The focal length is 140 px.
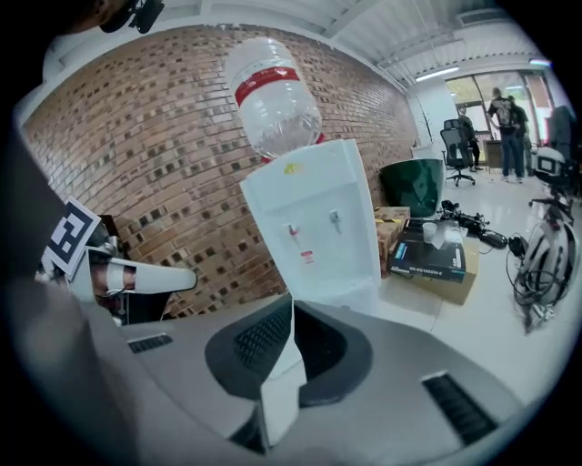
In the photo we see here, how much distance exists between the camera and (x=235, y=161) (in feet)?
2.16

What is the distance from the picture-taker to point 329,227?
13.07 inches

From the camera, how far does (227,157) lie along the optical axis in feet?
2.08

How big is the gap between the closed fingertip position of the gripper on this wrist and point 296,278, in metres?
0.32

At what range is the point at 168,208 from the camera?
524 millimetres

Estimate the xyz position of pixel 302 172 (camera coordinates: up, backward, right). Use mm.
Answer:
(131, -291, 23)

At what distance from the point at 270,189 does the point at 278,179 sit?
0.100 ft

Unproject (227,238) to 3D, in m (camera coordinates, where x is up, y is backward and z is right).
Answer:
(-0.037, -0.689, -0.342)

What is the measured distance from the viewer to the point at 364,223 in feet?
1.04

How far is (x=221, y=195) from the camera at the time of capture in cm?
64.8

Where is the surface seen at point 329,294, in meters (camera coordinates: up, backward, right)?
(-0.205, -0.412, 0.122)

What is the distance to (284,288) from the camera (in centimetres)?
89.4

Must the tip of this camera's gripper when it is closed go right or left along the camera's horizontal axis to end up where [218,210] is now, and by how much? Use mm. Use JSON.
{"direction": "left", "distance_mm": 370}

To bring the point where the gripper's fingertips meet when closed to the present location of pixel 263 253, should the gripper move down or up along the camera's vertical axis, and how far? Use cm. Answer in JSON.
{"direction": "down", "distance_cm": 8.0}

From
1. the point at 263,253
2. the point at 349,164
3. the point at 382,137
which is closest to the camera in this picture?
the point at 349,164

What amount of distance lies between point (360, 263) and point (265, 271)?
0.60m

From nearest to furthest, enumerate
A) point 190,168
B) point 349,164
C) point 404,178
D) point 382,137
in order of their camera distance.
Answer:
point 349,164 → point 190,168 → point 404,178 → point 382,137

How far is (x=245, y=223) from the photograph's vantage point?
0.73 m

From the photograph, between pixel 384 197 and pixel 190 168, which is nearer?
pixel 190 168

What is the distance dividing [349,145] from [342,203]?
13.2 centimetres

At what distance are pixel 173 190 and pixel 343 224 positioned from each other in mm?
749

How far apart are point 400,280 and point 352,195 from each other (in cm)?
82.6

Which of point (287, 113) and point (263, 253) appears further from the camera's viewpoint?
point (263, 253)

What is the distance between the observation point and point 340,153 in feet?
0.87

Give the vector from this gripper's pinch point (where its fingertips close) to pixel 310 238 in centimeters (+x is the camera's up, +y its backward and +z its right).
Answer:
(3.5, -24.3, 5.5)

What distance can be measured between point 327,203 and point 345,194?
45 millimetres

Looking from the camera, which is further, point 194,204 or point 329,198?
point 194,204
